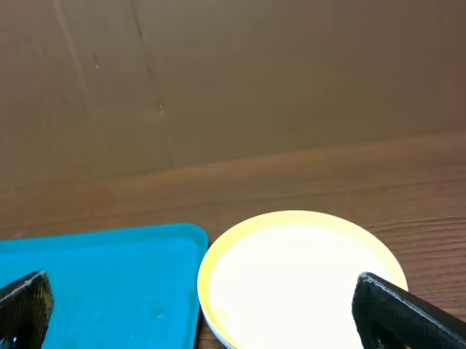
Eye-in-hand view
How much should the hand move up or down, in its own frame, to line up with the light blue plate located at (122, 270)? 7.9 inches down.
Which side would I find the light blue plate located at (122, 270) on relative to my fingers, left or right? Left.
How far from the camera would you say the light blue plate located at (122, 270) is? About 15.3 inches.
